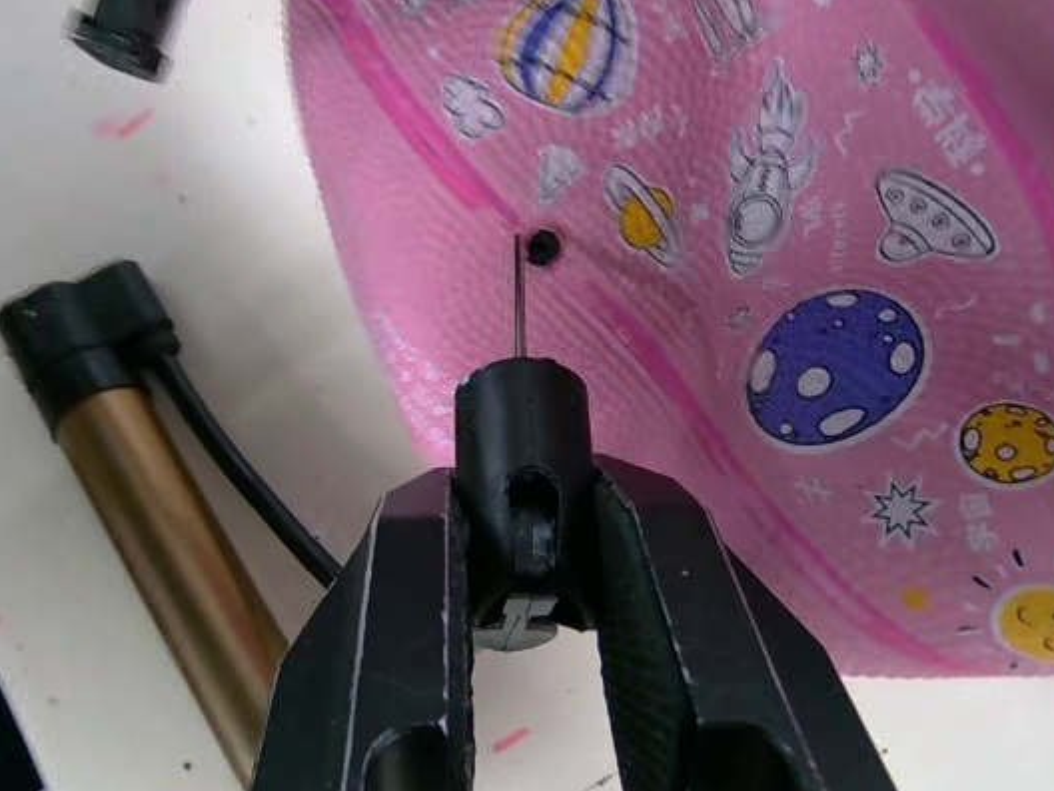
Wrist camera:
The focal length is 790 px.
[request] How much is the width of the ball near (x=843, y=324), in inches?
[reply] 1.0 in
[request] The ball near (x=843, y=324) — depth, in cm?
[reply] 11.2 cm
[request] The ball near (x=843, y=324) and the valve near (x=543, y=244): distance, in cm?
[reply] 4.7 cm
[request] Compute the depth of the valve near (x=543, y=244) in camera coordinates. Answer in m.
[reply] 0.129 m
